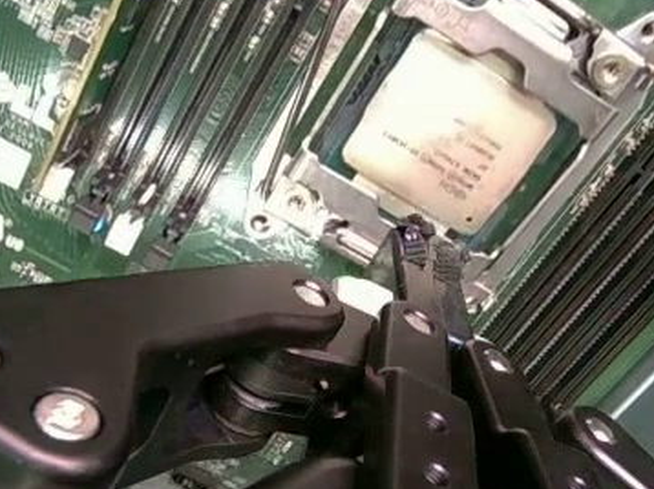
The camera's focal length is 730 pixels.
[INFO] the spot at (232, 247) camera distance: 20.3 centimetres
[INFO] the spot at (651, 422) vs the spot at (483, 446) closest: The spot at (483, 446)
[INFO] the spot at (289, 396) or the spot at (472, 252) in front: The spot at (289, 396)
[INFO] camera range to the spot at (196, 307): 9.9 centimetres
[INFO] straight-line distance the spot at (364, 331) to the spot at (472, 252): 7.8 centimetres
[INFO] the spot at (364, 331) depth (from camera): 12.8 centimetres
